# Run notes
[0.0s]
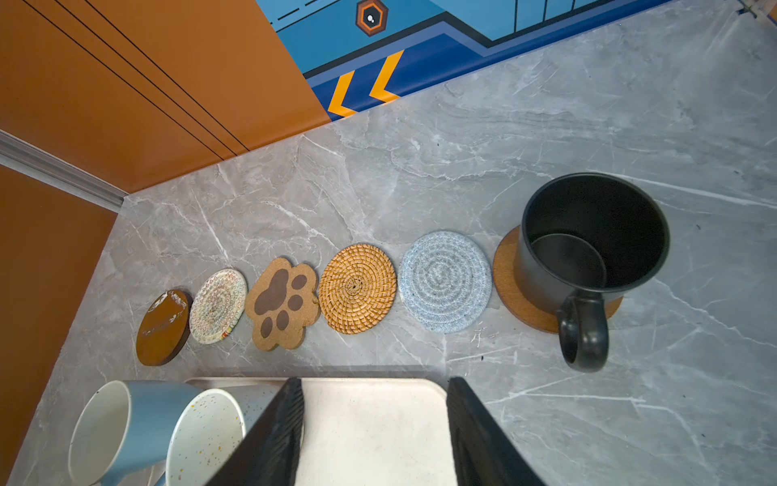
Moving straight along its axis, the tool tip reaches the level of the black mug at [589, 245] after 6.3 in.
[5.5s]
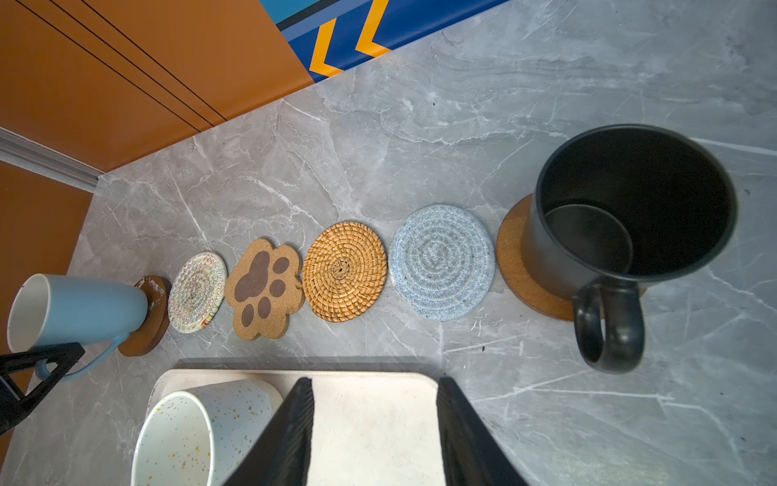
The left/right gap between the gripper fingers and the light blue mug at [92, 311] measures 13.5 in to the left.
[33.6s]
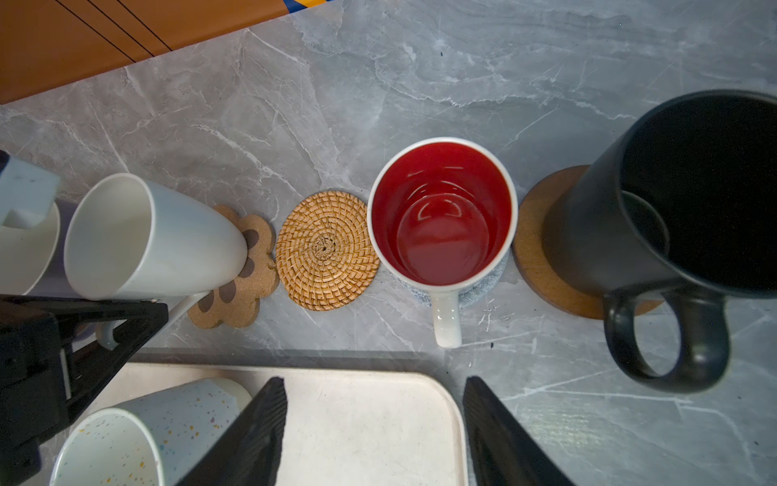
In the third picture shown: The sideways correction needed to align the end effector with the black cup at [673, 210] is 7.6 in to the right.
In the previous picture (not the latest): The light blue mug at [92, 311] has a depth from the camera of 13.0 in.
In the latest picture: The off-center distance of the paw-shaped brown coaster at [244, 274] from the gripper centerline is 5.2 in to the left.
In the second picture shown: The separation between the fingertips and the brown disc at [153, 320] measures 17.4 in.
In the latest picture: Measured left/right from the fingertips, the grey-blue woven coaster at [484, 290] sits 3.4 in to the right.
